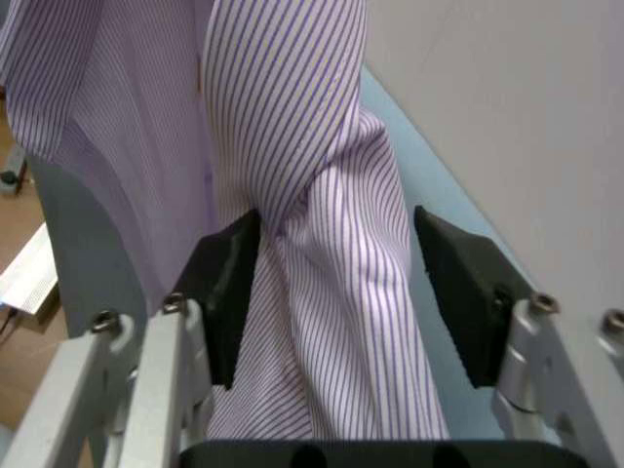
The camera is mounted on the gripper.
(1) What depth does the camera see the spot at (557, 39) at? Use centimetres. Return JSON.
Solution: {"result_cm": 51.5}
(2) what is distance of the spot at (435, 200) to the camera
Use centimetres. Return JSON.
Solution: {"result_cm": 67.2}
(3) Report the depth value at the spot at (459, 92). Use centimetres. Return JSON.
Solution: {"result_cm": 65.7}
(4) For this image, determine the depth of the spot at (466, 197). Use centimetres. Return JSON.
Solution: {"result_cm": 68.4}
